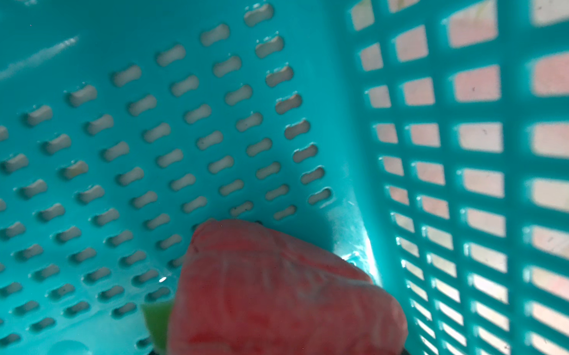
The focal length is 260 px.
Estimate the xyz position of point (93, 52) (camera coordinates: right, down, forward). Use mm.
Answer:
(-58, -35, 78)

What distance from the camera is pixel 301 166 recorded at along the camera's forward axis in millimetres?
100

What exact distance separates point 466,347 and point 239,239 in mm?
91

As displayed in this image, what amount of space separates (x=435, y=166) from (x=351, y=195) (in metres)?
0.039

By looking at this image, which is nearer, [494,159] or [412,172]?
[494,159]

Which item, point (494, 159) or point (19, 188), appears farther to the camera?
point (19, 188)

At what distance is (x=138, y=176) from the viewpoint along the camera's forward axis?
91 mm

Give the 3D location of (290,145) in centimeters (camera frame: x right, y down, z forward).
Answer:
(0.2, -1.1, 9.7)

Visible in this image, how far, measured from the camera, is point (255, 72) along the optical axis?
0.288 feet

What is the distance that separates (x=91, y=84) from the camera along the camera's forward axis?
80 millimetres

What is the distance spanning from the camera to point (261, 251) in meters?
0.082

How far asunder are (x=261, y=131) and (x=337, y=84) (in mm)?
31

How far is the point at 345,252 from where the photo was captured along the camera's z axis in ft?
0.377

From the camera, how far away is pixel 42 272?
0.306 feet

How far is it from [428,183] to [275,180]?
0.167 ft

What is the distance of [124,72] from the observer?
81 millimetres

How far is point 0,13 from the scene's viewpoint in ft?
0.223

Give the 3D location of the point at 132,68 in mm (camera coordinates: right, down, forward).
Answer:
(-48, -32, 82)

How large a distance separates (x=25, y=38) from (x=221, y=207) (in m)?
0.073

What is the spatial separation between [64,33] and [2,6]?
0.012m
